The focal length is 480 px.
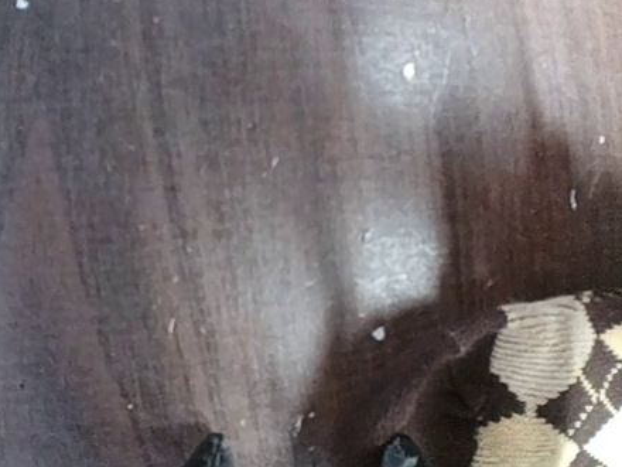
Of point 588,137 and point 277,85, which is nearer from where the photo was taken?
point 277,85

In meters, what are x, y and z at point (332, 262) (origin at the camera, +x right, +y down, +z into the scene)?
(0.005, 0.006, 0.103)

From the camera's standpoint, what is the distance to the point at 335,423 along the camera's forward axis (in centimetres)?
10.4

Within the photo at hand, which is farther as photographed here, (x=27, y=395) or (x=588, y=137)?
(x=588, y=137)

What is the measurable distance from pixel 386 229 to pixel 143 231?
0.173 ft

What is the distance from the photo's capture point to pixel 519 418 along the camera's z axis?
10.6 centimetres

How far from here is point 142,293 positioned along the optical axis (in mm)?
92

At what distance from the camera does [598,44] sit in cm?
12.6

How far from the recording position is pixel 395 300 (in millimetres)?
107

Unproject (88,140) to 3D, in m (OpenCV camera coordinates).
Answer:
(-0.045, -0.018, 0.088)

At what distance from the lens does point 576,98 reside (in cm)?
12.2

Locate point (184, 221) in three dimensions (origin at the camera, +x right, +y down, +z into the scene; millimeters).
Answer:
(-26, -2, 94)

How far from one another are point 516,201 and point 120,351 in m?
0.101

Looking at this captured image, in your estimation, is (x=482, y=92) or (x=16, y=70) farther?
(x=482, y=92)

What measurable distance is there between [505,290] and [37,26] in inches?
5.03

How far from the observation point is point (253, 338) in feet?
0.324

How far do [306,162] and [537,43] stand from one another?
78 millimetres

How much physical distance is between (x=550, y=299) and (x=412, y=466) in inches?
2.46

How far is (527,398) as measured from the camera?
0.106 metres

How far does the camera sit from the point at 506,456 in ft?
0.346

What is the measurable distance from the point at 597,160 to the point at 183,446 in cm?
13.6
